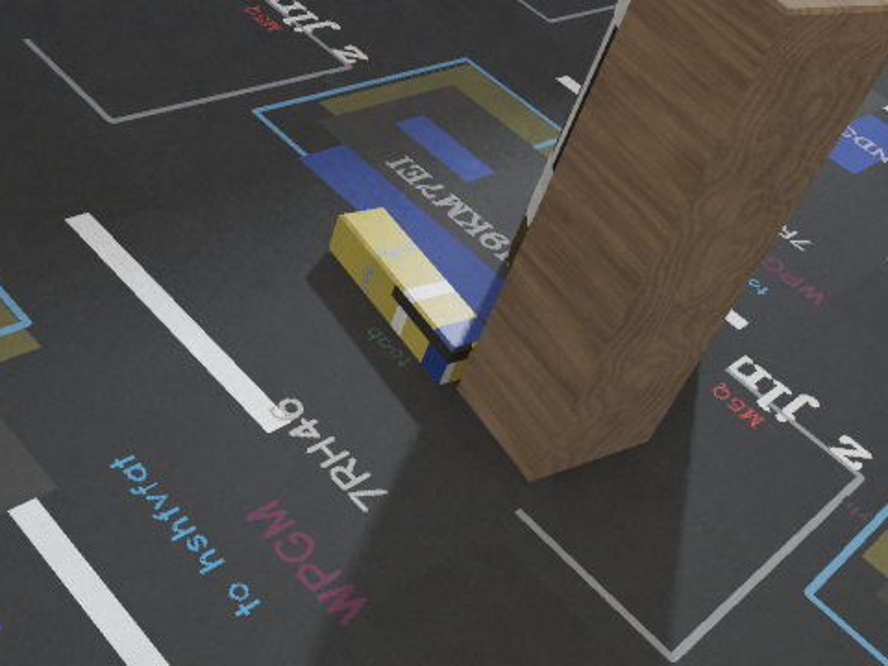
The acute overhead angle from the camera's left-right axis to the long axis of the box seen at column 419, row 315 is 54 degrees.
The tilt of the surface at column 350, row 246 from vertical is 1 degree.
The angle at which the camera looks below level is 39 degrees.
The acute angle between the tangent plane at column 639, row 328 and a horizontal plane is 90 degrees.
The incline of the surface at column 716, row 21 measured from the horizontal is 90 degrees.
